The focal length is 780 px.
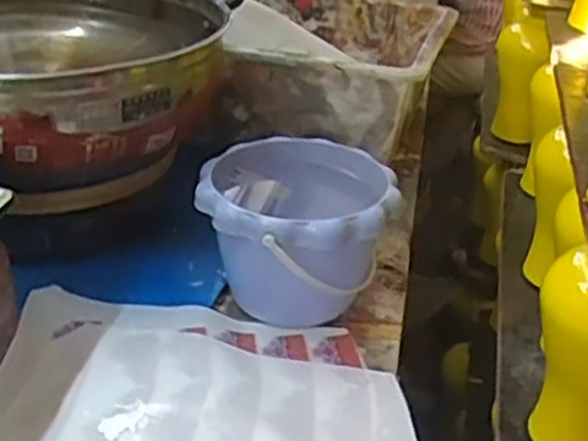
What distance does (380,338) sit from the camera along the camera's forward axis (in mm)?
633

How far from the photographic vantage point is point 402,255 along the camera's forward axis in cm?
73.9

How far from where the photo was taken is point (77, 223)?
2.162ft

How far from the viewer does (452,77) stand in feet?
7.012

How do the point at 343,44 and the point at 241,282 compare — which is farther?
the point at 343,44

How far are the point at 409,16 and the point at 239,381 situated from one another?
2.216 feet

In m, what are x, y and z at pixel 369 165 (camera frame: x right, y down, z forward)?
(0.064, -0.046, 0.659)

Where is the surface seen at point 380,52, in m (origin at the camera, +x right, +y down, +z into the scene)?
(0.121, -0.236, 1.090)

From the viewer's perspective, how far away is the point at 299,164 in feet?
2.233

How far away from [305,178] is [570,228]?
9.00 inches

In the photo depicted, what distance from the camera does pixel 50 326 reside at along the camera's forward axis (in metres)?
0.600

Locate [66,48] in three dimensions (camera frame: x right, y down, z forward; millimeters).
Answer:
(-210, -159, 721)

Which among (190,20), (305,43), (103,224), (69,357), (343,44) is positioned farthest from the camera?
(343,44)

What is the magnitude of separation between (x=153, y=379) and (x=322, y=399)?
0.122 metres

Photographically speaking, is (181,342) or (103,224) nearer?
(181,342)

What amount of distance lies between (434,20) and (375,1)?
0.282 ft

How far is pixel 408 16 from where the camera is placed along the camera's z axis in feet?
3.517

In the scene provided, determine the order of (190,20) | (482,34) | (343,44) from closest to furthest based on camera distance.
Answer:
1. (190,20)
2. (343,44)
3. (482,34)

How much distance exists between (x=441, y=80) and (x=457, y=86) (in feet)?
0.155

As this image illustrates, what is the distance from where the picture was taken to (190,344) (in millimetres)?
593

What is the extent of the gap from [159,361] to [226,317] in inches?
3.01

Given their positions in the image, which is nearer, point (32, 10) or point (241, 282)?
point (241, 282)

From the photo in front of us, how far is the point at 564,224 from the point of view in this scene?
662mm
